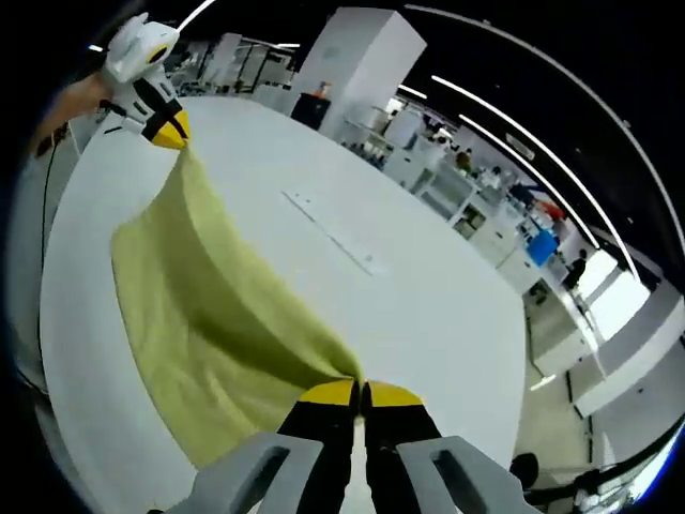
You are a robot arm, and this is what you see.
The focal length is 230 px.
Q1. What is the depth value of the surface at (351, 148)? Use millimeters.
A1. 2632 mm, roughly.

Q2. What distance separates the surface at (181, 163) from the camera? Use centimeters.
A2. Roughly 16.9 cm from the viewpoint.

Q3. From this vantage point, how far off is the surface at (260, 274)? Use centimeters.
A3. The surface at (260, 274) sits about 14.2 cm away.

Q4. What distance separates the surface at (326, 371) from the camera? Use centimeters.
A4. I'd estimate 11.9 cm.

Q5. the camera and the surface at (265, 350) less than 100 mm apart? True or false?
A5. False.

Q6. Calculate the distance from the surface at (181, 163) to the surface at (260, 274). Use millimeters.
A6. Somewhere around 176 mm.

